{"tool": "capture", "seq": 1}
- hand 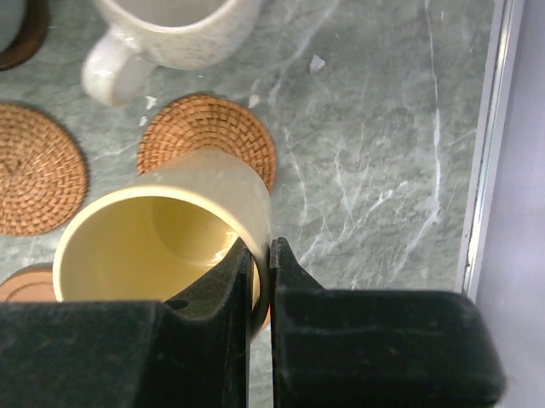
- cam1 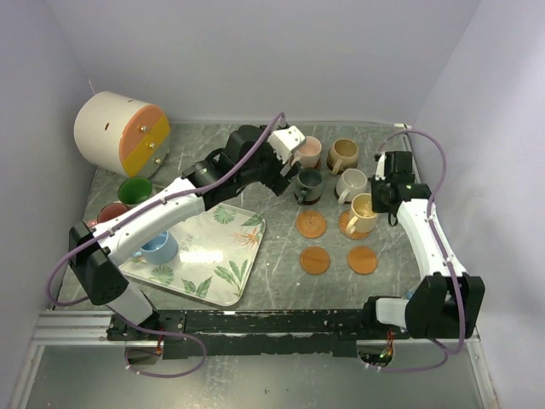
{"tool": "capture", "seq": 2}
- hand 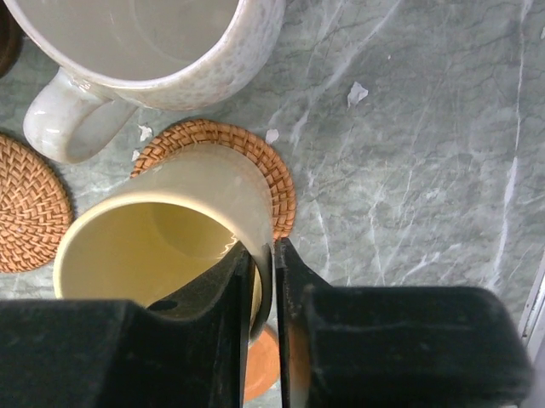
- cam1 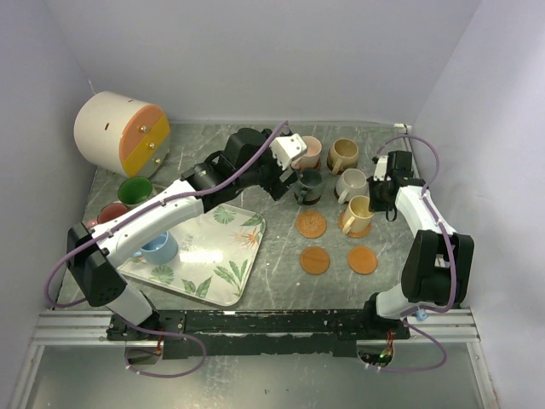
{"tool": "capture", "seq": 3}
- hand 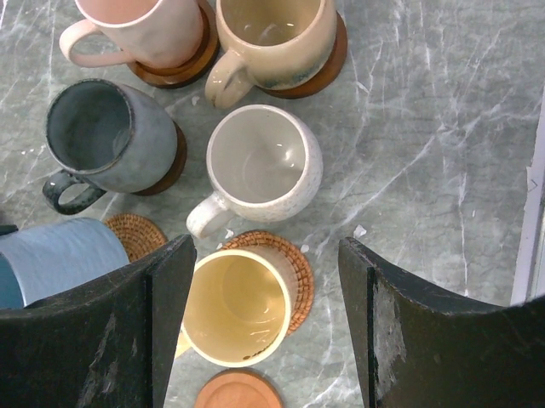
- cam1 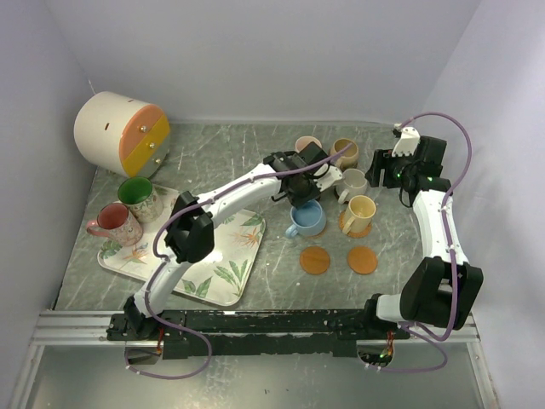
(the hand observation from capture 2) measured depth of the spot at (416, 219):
0.225m
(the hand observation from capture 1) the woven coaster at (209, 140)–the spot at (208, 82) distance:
0.043m
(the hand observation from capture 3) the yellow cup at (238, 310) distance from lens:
0.326m
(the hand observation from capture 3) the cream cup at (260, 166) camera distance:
0.328m
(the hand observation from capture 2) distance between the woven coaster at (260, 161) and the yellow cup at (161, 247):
0.078m
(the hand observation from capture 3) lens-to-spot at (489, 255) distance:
0.310m
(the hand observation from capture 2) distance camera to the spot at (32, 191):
0.210m
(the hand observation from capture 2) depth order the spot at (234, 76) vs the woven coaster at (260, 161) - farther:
the woven coaster at (260, 161)
